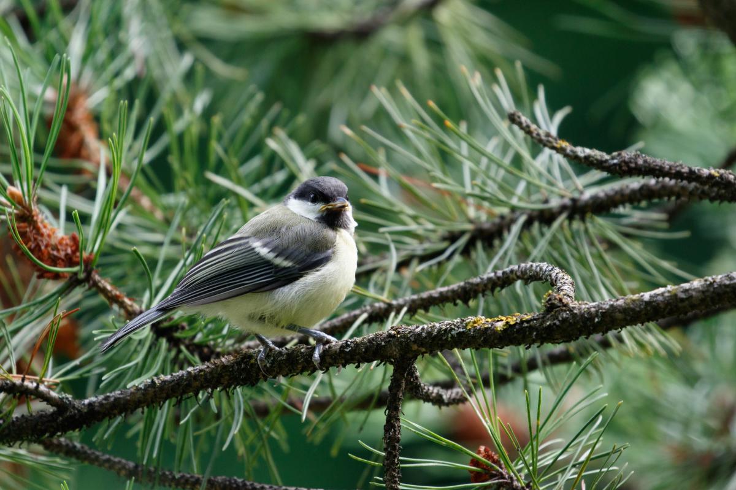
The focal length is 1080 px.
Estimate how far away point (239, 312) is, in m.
0.453
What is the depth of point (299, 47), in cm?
67.9
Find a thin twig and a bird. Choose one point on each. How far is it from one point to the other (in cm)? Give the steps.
Thin twig: at (156, 327), depth ≈ 41.9 cm
Bird: at (273, 271), depth ≈ 47.5 cm
Offset across the image ≈ 4.5 cm
Depth offset = 47.5 - 41.9 = 5.6 cm
Distance = √(offset across the image² + depth offset²) = √(4.5² + 5.6²) = 7.2 cm
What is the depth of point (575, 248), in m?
0.443
